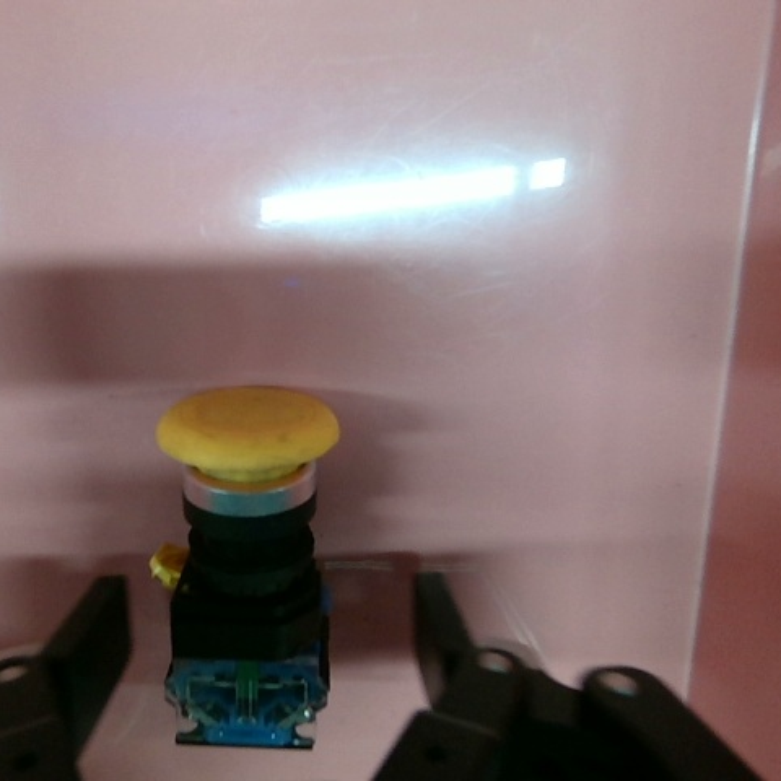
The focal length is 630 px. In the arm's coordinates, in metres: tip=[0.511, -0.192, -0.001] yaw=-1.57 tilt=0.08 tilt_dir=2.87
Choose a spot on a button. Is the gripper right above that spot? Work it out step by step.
Button: at (249, 552)
Spot straight below the gripper: (273, 622)
Offset right in the image ≈ -0.003 m
Offset up in the image ≈ 0.027 m
Image right, in the arm's axes = (cos(yaw), sin(yaw)) = (cos(-1.57), sin(-1.57)) = (0.001, -1.000)
Image up, in the arm's axes = (-sin(yaw), cos(yaw)) = (1.000, 0.001)
Move = offset right * image right + offset up * image up = -0.003 * (0.001, -1.000) + 0.027 * (1.000, 0.001) = (0.027, 0.003) m
Target = tip + move = (0.511, -0.192) + (0.027, 0.003) = (0.538, -0.189) m
Length of the move = sqrt(0.027^2 + 0.003^2) = 0.027 m
Lined up (within 0.02 m)? 0.027 >= 0.02, so no
